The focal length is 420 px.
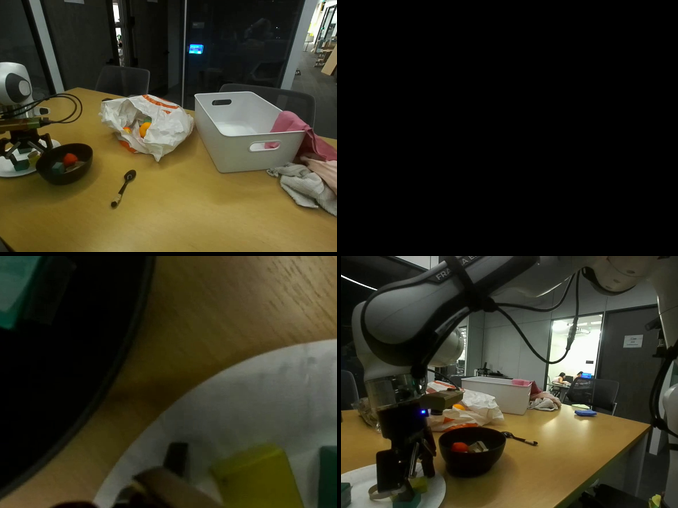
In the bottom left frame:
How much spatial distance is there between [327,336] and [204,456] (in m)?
0.071

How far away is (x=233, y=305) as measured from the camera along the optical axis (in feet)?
0.561

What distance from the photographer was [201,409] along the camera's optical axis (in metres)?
0.160

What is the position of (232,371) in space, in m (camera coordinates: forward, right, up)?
(0.157, 0.024, 0.004)

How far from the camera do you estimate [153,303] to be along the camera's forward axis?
0.173 metres

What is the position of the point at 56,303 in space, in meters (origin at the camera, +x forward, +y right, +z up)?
(0.165, -0.041, 0.029)

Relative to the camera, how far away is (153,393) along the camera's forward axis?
0.173m

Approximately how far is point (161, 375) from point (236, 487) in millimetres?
54

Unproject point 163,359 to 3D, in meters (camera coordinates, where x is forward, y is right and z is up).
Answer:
(0.173, -0.002, 0.009)

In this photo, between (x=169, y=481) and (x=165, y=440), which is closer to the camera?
(x=169, y=481)

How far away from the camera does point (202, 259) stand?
0.563 feet

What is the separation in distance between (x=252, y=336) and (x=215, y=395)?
0.103 feet

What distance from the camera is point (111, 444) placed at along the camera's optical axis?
175 mm

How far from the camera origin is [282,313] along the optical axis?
0.170m

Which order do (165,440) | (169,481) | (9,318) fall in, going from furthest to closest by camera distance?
1. (165,440)
2. (9,318)
3. (169,481)

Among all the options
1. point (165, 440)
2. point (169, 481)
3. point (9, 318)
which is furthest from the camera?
point (165, 440)

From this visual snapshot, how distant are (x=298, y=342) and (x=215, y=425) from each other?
0.049 m

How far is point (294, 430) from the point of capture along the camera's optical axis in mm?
167

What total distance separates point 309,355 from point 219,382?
3.6cm

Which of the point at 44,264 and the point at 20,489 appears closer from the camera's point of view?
the point at 44,264

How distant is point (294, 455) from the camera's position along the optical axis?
0.553ft

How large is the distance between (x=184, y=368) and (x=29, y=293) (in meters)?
0.063

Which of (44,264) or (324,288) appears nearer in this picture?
(44,264)
